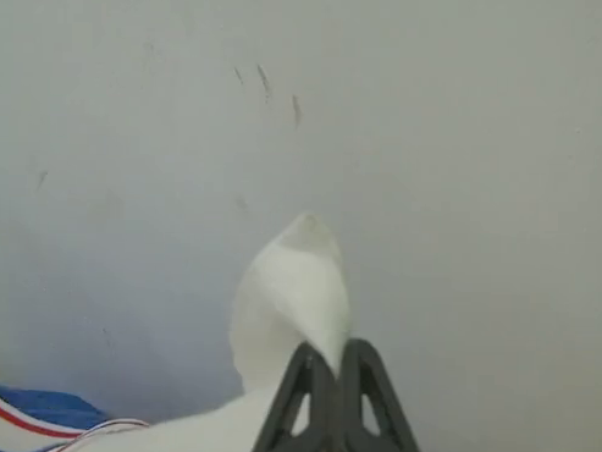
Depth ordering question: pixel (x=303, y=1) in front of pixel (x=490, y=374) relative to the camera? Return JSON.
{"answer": true}
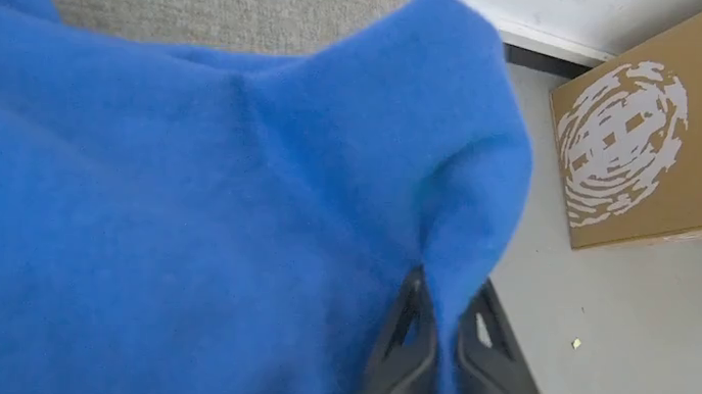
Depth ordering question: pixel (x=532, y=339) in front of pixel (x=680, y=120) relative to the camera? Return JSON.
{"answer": false}
